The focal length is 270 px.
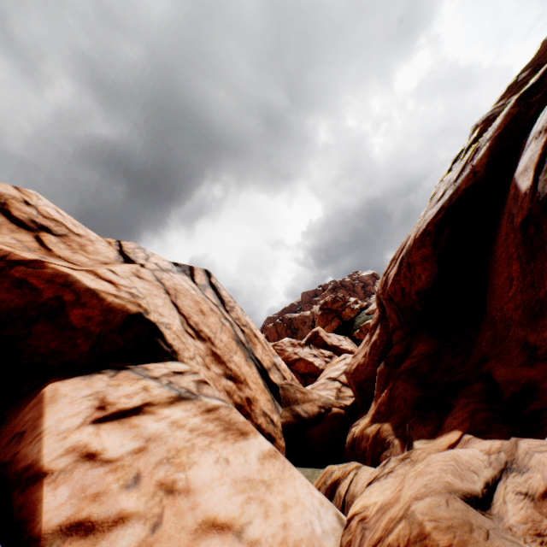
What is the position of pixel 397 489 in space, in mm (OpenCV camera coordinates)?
(1513, 2643, 3350)

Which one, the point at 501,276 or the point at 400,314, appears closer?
the point at 501,276

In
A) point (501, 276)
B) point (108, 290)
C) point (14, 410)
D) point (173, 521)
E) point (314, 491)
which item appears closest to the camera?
point (173, 521)

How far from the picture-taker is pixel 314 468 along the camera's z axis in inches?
466

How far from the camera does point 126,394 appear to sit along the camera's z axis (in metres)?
6.69

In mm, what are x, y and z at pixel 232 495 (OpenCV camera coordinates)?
(-696, 3725, 4594)

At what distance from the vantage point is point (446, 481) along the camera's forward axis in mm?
2602

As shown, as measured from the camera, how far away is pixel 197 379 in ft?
26.2

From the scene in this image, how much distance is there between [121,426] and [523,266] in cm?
839

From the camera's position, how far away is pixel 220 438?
5832 millimetres

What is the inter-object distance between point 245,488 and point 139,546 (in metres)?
1.70

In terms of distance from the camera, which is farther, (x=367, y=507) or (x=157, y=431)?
(x=157, y=431)

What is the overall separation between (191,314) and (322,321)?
203ft

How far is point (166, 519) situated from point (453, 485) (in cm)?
396

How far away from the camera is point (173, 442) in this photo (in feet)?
18.1

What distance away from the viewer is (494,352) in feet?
18.7

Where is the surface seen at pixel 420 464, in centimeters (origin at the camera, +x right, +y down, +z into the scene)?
(187, 242, 347)

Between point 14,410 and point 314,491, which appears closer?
point 314,491

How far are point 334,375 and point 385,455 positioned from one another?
1420 cm

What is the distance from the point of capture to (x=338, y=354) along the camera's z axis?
33406 mm

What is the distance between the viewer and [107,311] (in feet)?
27.5

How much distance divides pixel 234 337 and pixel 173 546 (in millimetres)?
11216

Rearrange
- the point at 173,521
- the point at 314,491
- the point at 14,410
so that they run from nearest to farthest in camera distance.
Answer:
the point at 173,521 → the point at 314,491 → the point at 14,410
